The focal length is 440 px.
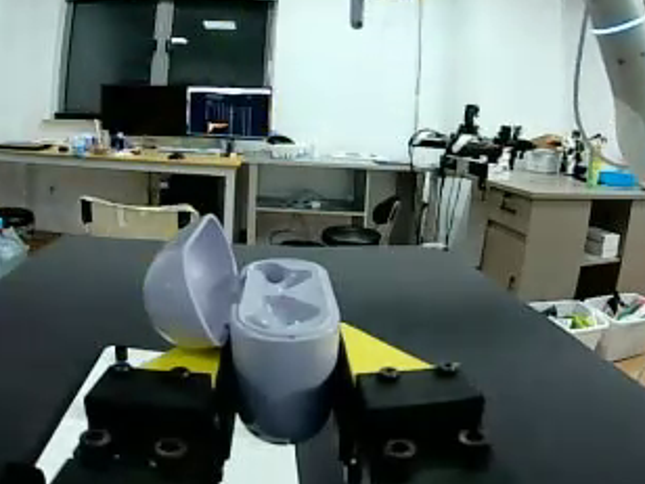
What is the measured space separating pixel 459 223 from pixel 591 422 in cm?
221.3

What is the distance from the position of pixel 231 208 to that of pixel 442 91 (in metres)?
1.68

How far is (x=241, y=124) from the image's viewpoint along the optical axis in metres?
2.59

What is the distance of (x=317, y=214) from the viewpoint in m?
2.74

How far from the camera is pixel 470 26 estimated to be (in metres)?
2.69

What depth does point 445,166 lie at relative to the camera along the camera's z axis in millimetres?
2373

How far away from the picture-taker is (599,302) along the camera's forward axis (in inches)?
68.13

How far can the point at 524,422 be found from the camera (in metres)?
0.30

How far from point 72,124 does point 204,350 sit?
10.122ft

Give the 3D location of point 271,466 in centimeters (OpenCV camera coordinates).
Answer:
(-2.8, 14.3, 25.2)

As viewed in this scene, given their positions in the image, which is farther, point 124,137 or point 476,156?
point 124,137

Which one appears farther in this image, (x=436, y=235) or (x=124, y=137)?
(x=436, y=235)

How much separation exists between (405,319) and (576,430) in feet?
0.80

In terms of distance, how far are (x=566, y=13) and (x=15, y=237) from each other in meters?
3.77

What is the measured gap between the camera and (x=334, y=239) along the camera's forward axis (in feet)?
6.84

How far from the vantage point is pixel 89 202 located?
138.2 cm

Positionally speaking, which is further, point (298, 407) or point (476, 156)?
point (476, 156)

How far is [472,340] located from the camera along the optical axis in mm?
444

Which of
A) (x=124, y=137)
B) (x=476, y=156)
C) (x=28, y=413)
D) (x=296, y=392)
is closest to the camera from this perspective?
(x=296, y=392)

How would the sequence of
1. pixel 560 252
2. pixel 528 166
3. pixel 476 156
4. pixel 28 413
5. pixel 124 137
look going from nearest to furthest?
pixel 28 413
pixel 560 252
pixel 476 156
pixel 124 137
pixel 528 166

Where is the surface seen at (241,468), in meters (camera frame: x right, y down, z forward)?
(-0.046, 0.143, 0.246)

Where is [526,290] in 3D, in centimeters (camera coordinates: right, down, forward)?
(89.4, 24.0, 179.5)

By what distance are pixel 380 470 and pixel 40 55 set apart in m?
3.33
